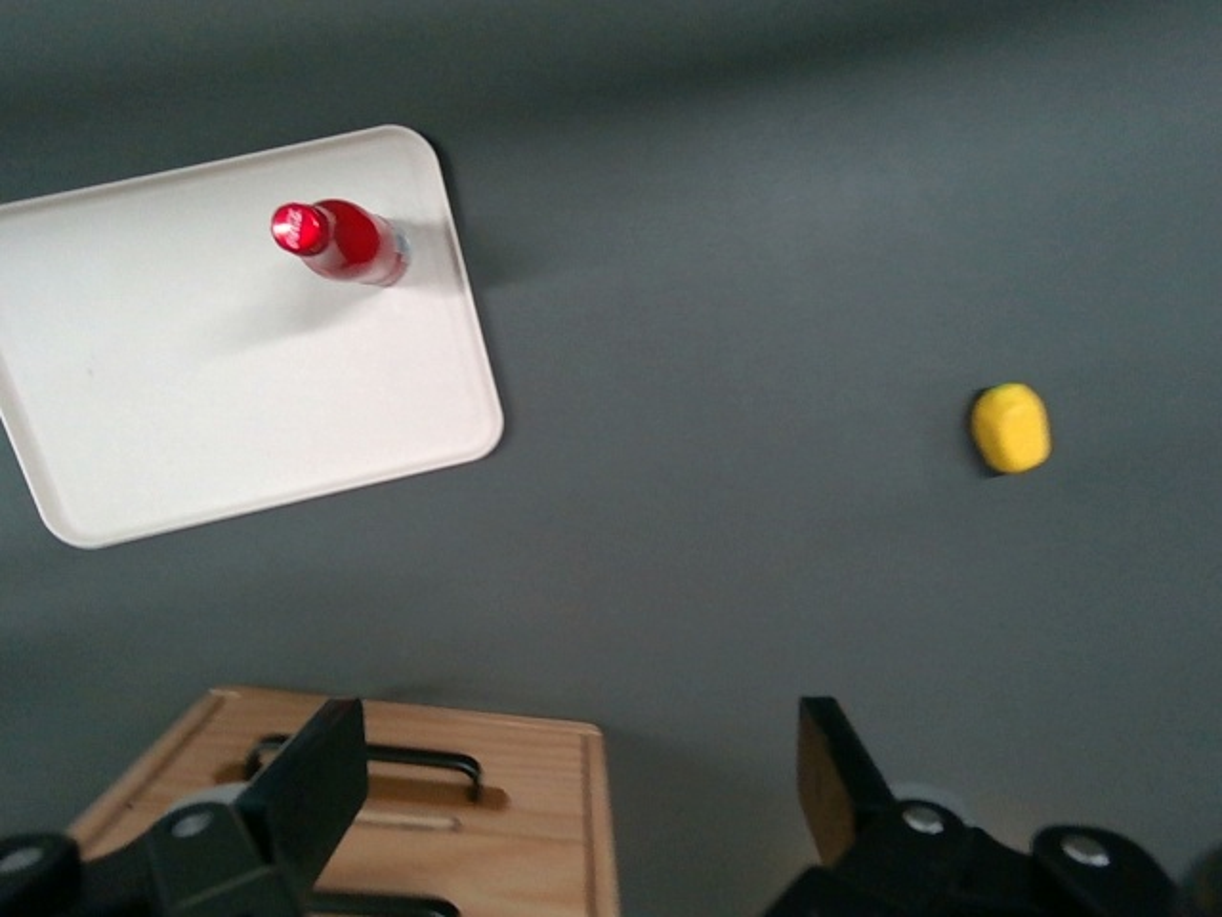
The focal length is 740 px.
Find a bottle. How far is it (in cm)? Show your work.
Pixel: (340, 239)
Edge pixels: (335, 277), (345, 201)
Span in pixels = √((345 - 335)² + (277 - 201)²) = 77 px
Physical span ≈ 4.5 cm
Distance from the camera = focal length · physical span / span in pixels = 740 · 4.5 / 77 = 43.2 cm
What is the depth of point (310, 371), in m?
0.589
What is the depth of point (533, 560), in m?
0.641
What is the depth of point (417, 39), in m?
0.549
